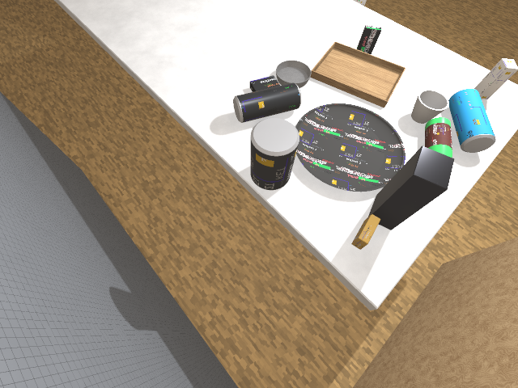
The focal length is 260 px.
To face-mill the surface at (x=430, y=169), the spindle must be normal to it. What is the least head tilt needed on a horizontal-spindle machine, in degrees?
90

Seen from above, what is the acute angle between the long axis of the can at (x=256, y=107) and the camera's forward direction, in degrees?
66

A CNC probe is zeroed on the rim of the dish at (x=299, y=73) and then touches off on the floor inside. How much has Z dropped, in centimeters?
1.5

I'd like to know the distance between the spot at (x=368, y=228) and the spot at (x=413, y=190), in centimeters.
9.1

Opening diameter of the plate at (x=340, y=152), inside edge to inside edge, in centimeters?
21.0

